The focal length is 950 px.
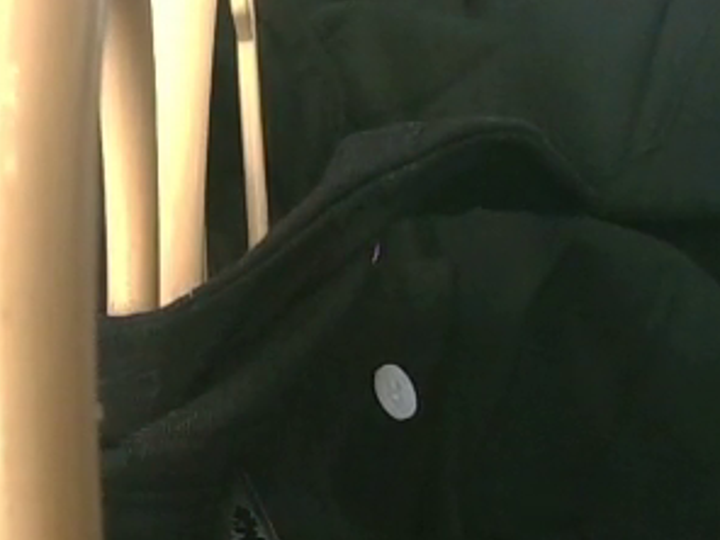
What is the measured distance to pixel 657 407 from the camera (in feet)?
0.860

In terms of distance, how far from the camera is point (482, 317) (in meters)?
0.270

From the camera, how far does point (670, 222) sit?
0.934 ft

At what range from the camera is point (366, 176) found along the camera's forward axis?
0.111 metres

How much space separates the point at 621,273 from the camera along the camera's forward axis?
0.881 feet

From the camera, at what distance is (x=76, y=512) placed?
1.91 inches

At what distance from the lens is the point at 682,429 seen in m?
0.259

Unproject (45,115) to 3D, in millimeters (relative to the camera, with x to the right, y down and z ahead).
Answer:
(-17, -8, 50)

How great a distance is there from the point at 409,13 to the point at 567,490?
169mm

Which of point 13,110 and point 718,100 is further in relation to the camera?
point 718,100

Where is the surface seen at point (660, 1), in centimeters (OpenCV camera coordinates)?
(8.8, -7.9, 30.2)

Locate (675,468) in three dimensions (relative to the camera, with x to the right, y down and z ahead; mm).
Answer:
(82, 52, 259)

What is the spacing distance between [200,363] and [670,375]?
19.4 cm

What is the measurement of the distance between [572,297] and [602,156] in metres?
0.047

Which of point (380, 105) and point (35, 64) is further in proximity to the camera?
point (380, 105)

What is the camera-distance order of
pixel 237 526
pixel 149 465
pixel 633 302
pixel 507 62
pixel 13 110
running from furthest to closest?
pixel 507 62, pixel 633 302, pixel 237 526, pixel 149 465, pixel 13 110

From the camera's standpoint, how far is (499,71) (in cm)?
31.1

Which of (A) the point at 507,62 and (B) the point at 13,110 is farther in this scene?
(A) the point at 507,62

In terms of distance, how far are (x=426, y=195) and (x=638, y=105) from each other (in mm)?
189

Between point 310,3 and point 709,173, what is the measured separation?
159mm

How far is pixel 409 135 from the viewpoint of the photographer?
0.117m

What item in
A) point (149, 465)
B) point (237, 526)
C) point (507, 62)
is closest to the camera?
point (149, 465)

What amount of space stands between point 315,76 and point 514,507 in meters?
0.155
